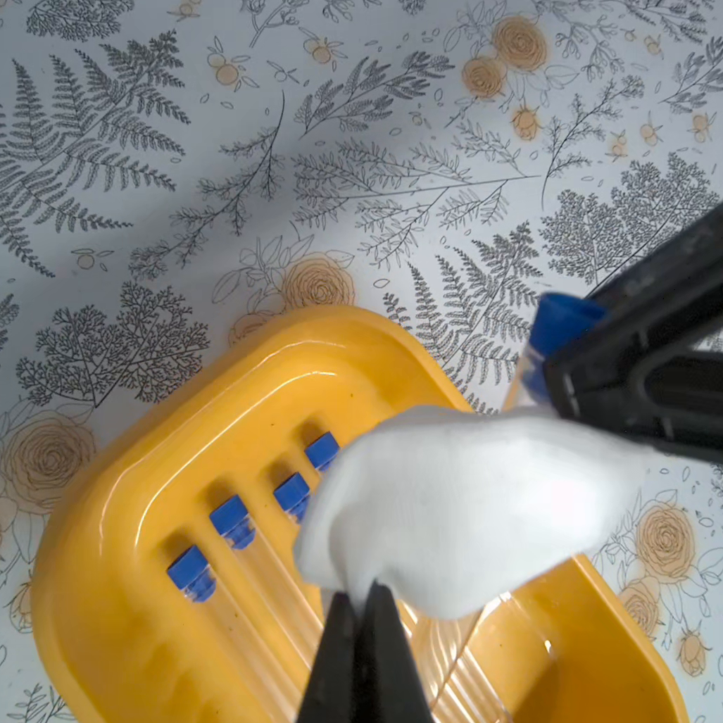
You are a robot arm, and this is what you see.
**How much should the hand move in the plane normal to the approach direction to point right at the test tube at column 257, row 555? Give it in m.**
left 0.045m / down 0.096m

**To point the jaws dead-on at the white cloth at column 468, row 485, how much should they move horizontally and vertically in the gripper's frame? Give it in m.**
right 0.021m / up 0.025m

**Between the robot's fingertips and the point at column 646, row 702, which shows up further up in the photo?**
the robot's fingertips

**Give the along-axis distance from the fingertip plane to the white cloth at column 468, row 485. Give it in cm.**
0.5cm

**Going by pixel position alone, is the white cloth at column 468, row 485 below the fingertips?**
no

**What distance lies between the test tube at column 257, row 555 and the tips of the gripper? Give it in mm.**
140mm

